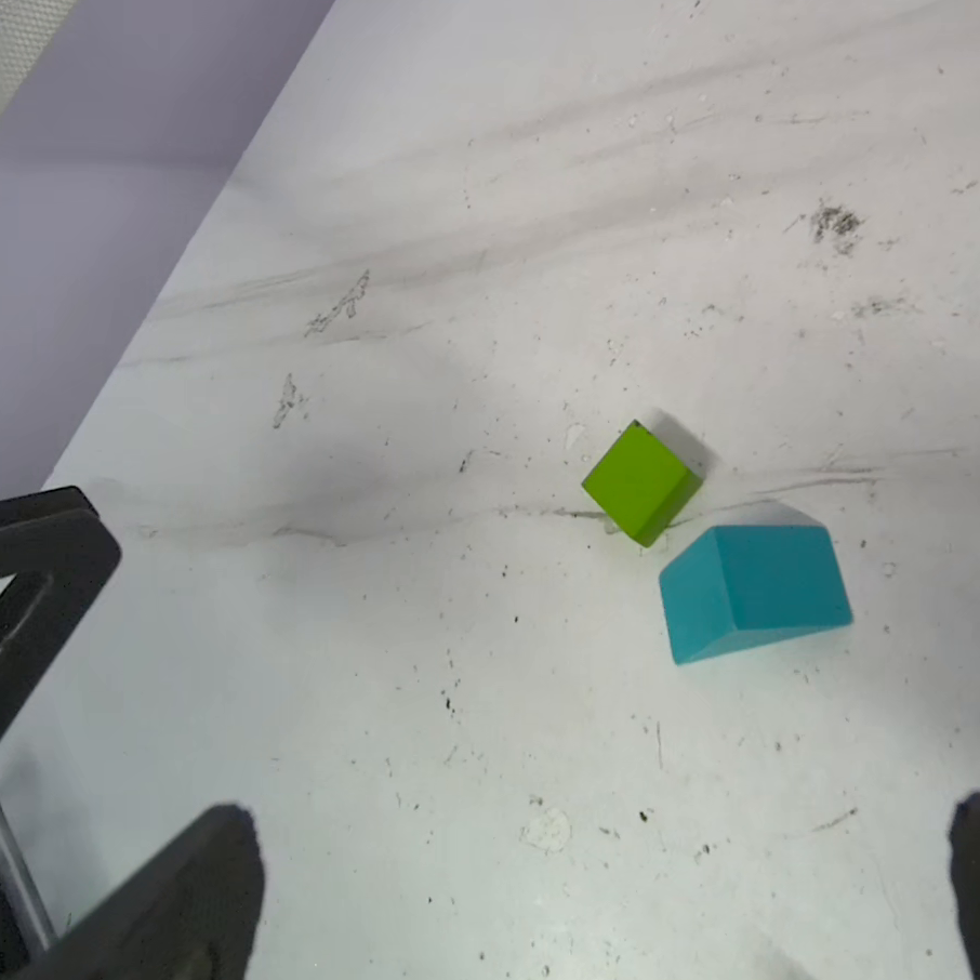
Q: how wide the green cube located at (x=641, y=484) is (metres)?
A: I'd estimate 0.032 m.
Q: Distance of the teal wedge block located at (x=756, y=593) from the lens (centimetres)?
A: 21.0 cm or so.
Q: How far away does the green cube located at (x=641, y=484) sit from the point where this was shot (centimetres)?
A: Approximately 25.1 cm.
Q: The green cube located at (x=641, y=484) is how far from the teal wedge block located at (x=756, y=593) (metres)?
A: Roughly 0.057 m in a straight line.
